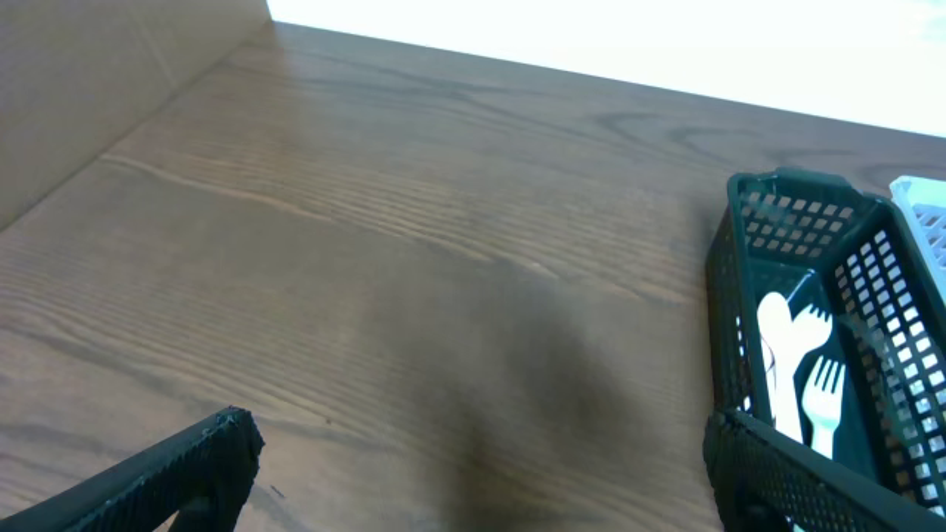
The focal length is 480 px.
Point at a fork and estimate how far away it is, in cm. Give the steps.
Location: (822, 393)
Edge pixels: (803, 405), (840, 408)
Size in pixels = sqrt((840 - 803)^2 + (408 - 405)^2) = 37 px
Physical size ≈ 2.7 cm
Depth = focal length * physical size / size in pixels = 480 * 2.7 / 37 = 35.0 cm
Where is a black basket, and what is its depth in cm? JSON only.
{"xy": [813, 243], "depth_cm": 41.3}
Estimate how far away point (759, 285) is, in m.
0.421
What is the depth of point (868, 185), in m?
0.509
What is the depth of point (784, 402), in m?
0.342
